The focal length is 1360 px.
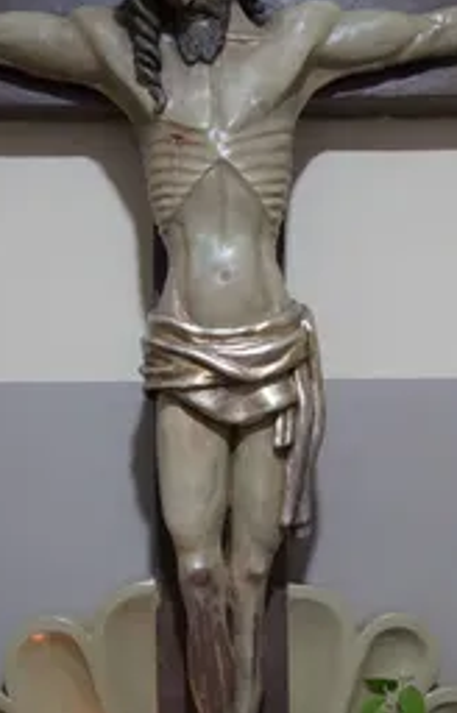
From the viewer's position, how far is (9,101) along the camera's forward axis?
2.43m

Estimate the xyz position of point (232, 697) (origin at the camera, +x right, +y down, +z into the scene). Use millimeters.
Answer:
(7, 559, 2192)

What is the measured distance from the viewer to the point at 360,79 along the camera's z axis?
2.43 metres

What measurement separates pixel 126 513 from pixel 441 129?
2.97ft

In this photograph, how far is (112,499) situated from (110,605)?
0.72ft

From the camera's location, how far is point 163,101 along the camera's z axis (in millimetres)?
2278

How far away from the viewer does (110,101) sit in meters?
2.42

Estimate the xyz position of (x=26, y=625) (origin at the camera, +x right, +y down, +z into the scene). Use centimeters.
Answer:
(-35, 46, 230)

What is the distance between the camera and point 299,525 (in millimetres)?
2201

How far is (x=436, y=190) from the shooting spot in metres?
2.52

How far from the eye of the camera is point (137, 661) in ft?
7.59

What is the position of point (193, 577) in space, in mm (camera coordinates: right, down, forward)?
(-56, 360, 2188)

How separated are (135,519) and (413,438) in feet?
1.72

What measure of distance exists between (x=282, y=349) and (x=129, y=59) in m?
0.55

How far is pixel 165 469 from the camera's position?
7.26 feet

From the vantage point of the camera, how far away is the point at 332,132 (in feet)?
8.27

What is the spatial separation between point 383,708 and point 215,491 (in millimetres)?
459

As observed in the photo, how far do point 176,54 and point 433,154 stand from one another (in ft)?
1.73
